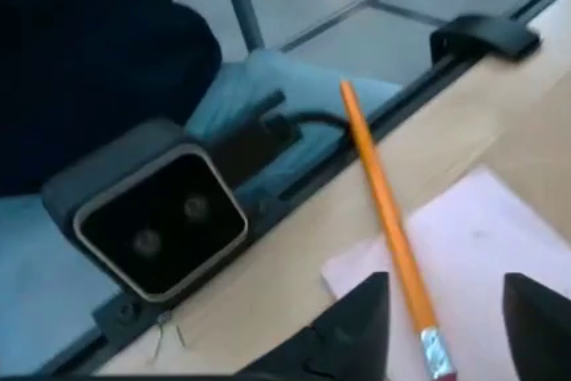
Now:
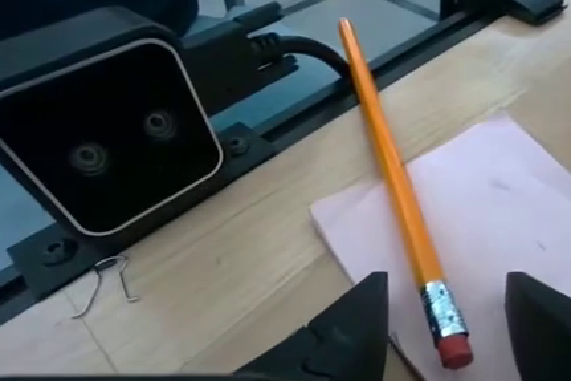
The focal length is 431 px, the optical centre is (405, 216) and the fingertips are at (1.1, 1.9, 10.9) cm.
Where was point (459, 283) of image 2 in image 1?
[449, 329]
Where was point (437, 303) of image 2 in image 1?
[430, 349]
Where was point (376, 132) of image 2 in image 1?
[375, 188]
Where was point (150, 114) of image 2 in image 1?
[187, 200]
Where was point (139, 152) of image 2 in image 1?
[182, 229]
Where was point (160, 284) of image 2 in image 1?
[208, 334]
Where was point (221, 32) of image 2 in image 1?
[239, 125]
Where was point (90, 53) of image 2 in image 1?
[143, 163]
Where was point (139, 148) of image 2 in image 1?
[181, 226]
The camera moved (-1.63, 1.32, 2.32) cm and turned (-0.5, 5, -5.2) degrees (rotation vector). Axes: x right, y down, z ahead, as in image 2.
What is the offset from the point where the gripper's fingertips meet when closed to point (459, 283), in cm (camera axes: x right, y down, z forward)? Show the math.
In image 1: (449, 329)
Lens distortion: small
With the camera's turn undone = (449, 329) rotated by (0.5, -5, 5.2) degrees = (401, 326)
Parallax in x = 401 − 459 = -58 px
Pixels from centre = 401 − 405 = -4 px
Depth = (focal length × move right − pixels from centre × move ahead) / parallax = (431 × (-1.63) − (-4) × 2.32) / (-58) = (-702.53 − (-9.28)) / (-58) = -693.25 / (-58) = 12.0 cm
Right of the camera = (x − centre x) × depth / focal length = (459 − 405) × 12.0 / 431 = 1.5 cm
Down from the camera = (y − centre y) × depth / focal length = (283 − 216) × 12.0 / 431 = 1.9 cm
From the fingertips = (right, down, depth) − fingertips = (1.5, 1.9, 12.0) − (1.1, 1.9, 10.9) = (0.4, 0.0, 1.1) cm
Would the fingertips close on that exact spot? maybe
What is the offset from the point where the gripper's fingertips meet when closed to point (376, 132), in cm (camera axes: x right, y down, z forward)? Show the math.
In image 1: (375, 188)
Lens distortion: small
With the camera's turn undone = (375, 188) rotated by (0.5, -5, 5.2) degrees = (340, 180)
Parallax in y = 180 − 132 = 48 px
Pixels from centre = 180 − 216 = -36 px
Depth = (focal length × move down − pixels from centre × move ahead) / parallax = (431 × 1.32 − (-36) × 2.32) / 48 = (568.92 − (-83.52)) / 48 = 652.44 / 48 = 13.6 cm
Right of the camera = (x − centre x) × depth / focal length = (376 − 405) × 13.6 / 431 = -0.9 cm
Down from the camera = (y − centre y) × depth / focal length = (132 − 216) × 13.6 / 431 = -2.7 cm
From the fingertips = (right, down, depth) − fingertips = (-0.9, -2.7, 13.6) − (1.1, 1.9, 10.9) = (-2.0, -4.6, 2.7) cm
Would the fingertips close on that exact spot? no
